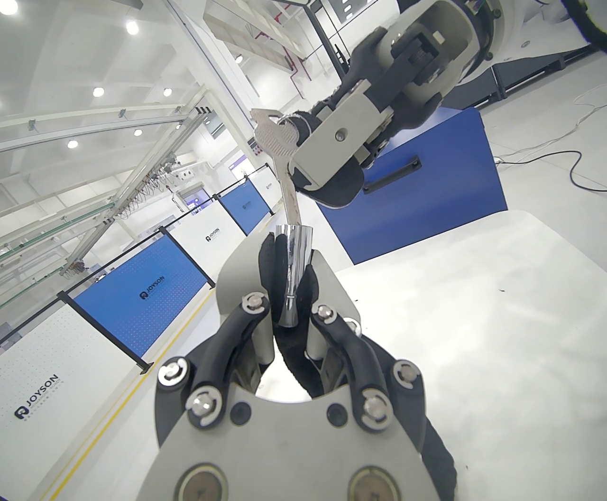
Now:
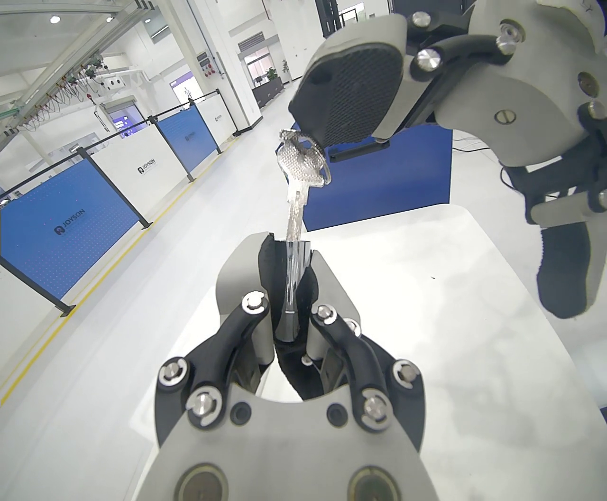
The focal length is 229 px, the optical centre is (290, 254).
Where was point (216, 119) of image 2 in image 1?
[267, 187]
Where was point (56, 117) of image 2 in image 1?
[143, 207]
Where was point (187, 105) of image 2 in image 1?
[242, 180]
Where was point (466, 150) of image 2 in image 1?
[524, 161]
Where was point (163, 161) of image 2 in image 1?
[225, 229]
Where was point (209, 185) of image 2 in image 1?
hidden
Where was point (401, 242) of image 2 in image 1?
[456, 258]
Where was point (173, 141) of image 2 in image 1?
[233, 211]
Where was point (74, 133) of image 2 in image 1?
[157, 217]
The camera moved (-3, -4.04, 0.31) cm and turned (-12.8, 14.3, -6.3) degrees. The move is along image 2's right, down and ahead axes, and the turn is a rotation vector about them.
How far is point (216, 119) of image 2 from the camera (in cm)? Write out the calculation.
In image 1: (267, 187)
Lens distortion: small
With the camera's turn undone = (267, 187) rotated by (12.8, -14.3, 6.3) degrees = (213, 114)
Parallax in y = 114 - 119 = -5 px, too small to triangulate
Depth ~ 511.6 cm
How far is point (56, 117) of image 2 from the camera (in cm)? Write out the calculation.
In image 1: (143, 207)
Lens distortion: too large to triangulate
Depth ~ 452.2 cm
